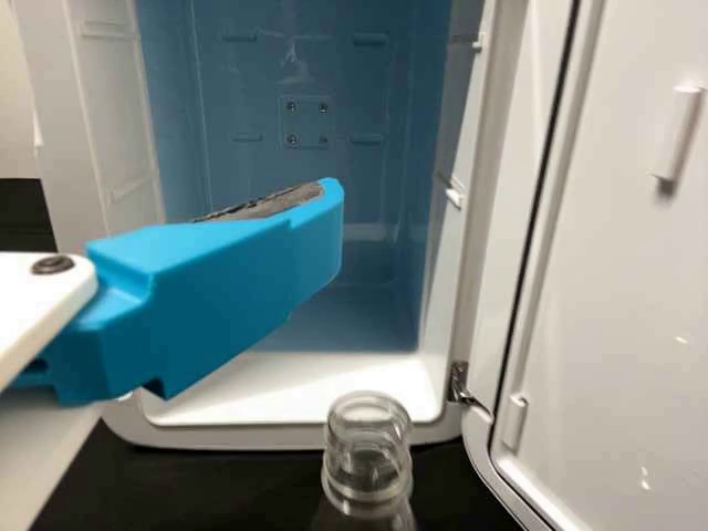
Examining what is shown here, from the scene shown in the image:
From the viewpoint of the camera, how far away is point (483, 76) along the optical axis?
0.261 meters

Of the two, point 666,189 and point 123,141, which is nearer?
point 666,189

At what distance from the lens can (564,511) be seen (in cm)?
28.0

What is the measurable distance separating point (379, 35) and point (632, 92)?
0.939 feet

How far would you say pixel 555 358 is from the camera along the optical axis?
26.9 centimetres

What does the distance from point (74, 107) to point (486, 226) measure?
24.9 cm

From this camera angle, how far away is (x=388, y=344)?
0.462 metres

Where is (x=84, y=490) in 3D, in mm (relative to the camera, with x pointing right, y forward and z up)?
(-193, 348, -162)

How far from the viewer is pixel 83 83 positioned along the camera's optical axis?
0.278m

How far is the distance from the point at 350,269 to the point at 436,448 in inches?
8.58

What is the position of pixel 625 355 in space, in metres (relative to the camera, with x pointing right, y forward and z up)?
(0.127, 0.228, -0.043)

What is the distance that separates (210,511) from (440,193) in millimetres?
277

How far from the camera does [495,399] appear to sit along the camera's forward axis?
12.43 inches

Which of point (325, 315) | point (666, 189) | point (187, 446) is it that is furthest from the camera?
point (325, 315)

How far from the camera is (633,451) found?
0.764 ft

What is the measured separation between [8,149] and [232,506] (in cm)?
77.9

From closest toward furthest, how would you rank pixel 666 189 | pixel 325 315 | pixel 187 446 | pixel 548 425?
pixel 666 189 → pixel 548 425 → pixel 187 446 → pixel 325 315

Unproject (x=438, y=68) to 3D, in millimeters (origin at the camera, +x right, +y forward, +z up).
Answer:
(61, 355, 144)

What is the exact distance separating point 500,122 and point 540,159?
0.036 meters

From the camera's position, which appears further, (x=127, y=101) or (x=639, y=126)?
(x=127, y=101)

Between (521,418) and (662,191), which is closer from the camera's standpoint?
(662,191)

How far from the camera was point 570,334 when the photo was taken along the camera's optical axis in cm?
25.6

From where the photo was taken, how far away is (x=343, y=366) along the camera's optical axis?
17.11 inches
